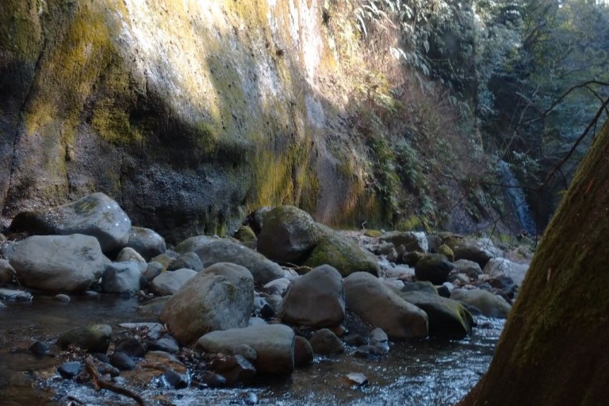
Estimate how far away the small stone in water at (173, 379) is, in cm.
379.7
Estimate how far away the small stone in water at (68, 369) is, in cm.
364.8
